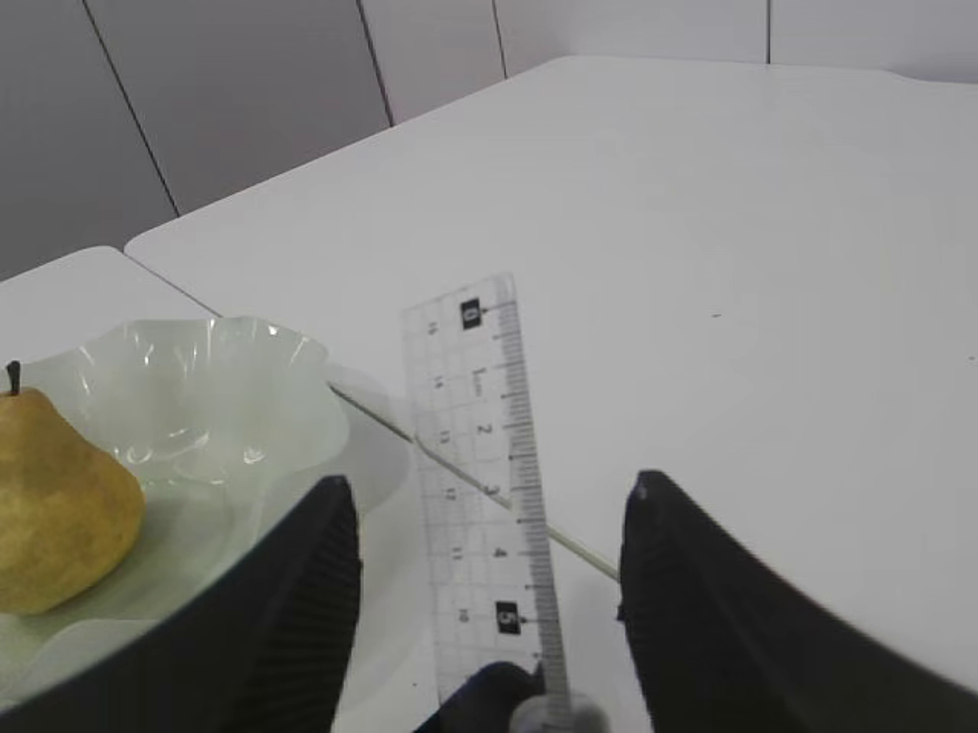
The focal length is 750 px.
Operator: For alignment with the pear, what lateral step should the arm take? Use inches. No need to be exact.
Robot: 6 in to the left
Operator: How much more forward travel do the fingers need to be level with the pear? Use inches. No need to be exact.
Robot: approx. 6 in
